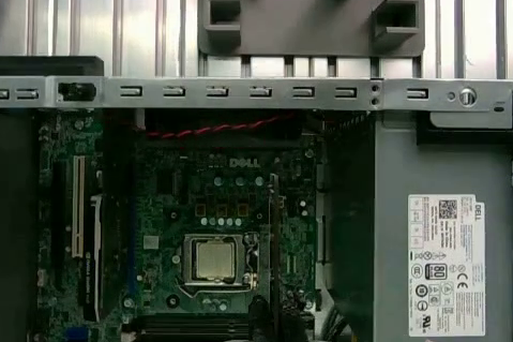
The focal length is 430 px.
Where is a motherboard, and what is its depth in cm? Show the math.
Location: (156, 229)
Edge pixels: (38, 254), (315, 262)
Size in the image = √((315 - 38)² + (262 - 254)²) = 277 px
Actual size ≈ 24.2 cm
Depth = focal length × actual size / size in the image = 430 × 24.2 / 277 = 37.6 cm
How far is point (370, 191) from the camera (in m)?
0.24
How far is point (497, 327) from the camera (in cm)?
23.0
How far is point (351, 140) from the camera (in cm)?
28.4
